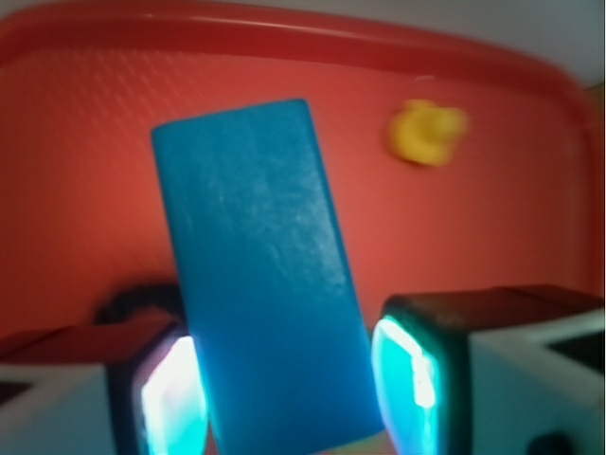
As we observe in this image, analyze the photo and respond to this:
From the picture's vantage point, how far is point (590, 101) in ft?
0.619

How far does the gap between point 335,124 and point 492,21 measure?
0.371 ft

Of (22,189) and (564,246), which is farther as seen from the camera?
(564,246)

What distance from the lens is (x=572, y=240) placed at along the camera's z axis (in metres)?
0.191

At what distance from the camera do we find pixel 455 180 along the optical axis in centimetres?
17.5

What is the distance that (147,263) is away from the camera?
5.78 inches

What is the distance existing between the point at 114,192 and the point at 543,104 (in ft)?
0.860

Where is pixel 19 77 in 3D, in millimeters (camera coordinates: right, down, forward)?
(-132, -76, 138)

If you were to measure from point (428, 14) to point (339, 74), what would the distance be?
0.058 m

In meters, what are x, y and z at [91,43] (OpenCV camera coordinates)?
(-0.095, -0.091, 0.140)

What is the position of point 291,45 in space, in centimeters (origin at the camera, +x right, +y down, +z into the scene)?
(0.2, -9.4, 15.4)

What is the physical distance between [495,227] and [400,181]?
68 millimetres

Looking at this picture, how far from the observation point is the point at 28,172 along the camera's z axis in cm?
13.9

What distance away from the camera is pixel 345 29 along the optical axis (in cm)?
15.2

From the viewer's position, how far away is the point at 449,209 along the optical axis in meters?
0.174

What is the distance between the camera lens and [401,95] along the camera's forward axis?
6.71 inches

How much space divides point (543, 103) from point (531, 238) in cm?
9.0

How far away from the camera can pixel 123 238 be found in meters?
0.145
